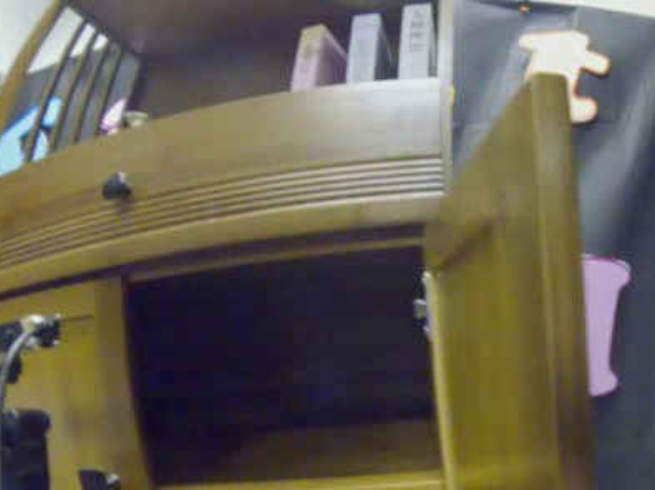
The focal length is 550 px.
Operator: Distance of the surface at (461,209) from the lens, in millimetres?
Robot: Approx. 243 mm
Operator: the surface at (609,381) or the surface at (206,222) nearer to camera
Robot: The surface at (206,222)
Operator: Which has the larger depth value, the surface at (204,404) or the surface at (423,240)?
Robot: The surface at (204,404)
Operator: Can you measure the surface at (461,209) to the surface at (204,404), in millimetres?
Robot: Approx. 666 mm
